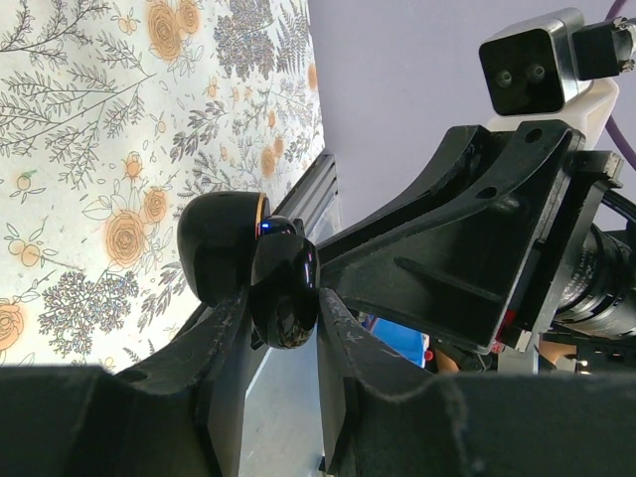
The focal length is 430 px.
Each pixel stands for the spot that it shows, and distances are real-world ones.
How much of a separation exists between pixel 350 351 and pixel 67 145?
0.249 m

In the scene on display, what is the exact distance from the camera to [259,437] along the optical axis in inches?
21.69

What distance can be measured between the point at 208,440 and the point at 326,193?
2.349 ft

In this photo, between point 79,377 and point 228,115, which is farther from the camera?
point 228,115

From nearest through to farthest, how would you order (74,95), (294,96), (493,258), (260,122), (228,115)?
(493,258)
(74,95)
(228,115)
(260,122)
(294,96)

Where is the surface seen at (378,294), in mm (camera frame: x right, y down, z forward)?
(24, 22, 172)

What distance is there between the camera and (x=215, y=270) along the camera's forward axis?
0.435ft

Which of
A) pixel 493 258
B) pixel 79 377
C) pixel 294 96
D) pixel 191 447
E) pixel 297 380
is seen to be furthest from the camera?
pixel 297 380

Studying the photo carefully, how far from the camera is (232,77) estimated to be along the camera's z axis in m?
0.445

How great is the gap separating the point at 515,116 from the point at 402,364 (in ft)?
0.642

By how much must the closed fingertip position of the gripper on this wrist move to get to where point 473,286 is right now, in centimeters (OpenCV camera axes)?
(7.7, 0.0, 3.2)

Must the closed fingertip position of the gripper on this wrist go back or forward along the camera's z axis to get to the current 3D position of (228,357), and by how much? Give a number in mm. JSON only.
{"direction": "back", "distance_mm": 62}

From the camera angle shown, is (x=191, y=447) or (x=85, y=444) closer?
(x=85, y=444)

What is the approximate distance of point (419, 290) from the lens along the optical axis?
17.9cm

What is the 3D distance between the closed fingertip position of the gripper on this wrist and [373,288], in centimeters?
4.1

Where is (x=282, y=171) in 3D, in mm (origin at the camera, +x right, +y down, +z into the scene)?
(-49, -92, 585)

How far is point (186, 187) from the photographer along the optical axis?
0.378 meters

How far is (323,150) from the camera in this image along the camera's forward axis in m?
0.790

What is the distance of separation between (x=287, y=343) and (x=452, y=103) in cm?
65.7

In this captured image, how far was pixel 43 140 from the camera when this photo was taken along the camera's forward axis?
0.241 m

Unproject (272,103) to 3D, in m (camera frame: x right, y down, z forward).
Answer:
(-0.058, -0.171, 0.542)

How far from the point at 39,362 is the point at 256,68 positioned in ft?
1.264

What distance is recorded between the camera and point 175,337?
1.227ft

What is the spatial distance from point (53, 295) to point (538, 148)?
10.77 inches

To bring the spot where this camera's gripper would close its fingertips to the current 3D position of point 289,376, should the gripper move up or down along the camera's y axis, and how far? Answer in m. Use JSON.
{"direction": "down", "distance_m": 0.187}

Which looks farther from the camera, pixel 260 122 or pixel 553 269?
pixel 260 122

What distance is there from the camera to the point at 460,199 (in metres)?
0.183
